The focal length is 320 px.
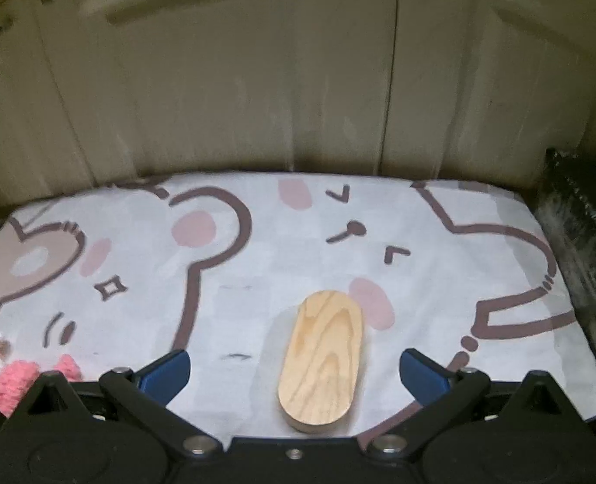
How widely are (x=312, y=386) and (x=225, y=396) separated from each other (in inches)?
2.32

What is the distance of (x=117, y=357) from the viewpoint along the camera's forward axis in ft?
0.665

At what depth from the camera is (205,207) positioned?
0.310 m

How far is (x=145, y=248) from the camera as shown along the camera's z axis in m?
0.278

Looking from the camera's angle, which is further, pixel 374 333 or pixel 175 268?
pixel 175 268

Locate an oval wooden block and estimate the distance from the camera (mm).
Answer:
[320,361], 179 mm

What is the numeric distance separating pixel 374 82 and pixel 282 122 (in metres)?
0.098

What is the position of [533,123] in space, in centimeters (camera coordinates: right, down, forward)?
(25.5, -13.7, 26.7)

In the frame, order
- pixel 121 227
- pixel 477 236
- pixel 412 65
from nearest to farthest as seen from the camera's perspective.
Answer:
pixel 412 65
pixel 477 236
pixel 121 227

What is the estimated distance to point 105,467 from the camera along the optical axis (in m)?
0.039

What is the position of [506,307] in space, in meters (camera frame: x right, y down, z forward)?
(0.173, 0.050, 0.223)

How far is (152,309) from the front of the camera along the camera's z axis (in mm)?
233

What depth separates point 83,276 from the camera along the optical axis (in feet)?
0.850

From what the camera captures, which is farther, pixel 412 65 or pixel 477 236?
pixel 477 236

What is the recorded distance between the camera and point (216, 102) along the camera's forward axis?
11.40 inches

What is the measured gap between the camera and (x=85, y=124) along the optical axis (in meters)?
0.295

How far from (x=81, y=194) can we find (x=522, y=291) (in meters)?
0.504

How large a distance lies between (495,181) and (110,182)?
472mm
